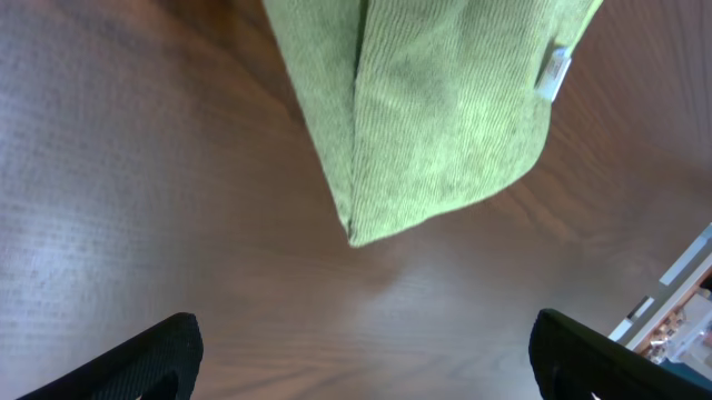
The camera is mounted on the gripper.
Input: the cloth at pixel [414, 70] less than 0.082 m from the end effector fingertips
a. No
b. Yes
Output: a.
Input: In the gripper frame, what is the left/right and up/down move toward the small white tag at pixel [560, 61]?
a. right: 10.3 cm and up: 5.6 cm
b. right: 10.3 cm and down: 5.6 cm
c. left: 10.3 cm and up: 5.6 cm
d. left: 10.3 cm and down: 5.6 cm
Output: a.
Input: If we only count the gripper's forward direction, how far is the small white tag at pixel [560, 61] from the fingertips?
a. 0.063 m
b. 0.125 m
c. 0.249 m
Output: b.
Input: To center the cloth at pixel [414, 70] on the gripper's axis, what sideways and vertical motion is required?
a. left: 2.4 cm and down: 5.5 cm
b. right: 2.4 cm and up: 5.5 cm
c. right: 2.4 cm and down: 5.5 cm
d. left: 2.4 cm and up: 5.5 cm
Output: b.
